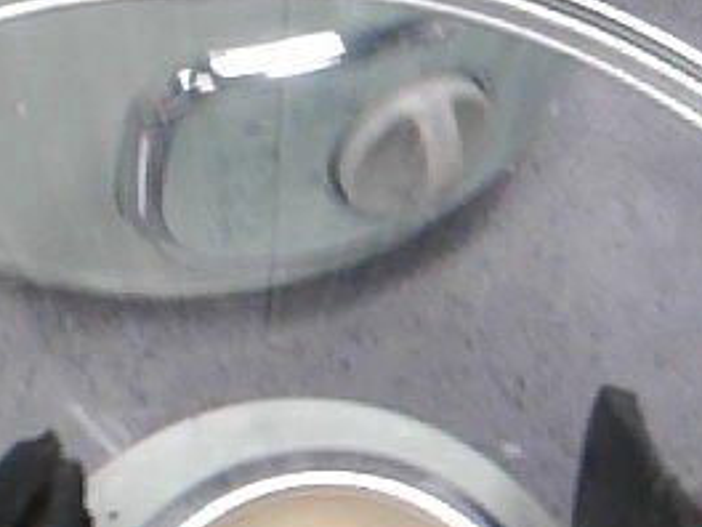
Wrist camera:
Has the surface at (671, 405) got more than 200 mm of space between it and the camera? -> Yes
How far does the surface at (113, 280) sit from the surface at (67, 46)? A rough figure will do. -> 82 mm
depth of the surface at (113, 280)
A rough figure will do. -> 323 mm
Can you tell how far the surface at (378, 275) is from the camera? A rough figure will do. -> 375 mm
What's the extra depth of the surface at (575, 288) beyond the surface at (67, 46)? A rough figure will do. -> 123 mm
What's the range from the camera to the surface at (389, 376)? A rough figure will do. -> 359 mm
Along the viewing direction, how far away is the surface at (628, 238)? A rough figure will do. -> 391 mm
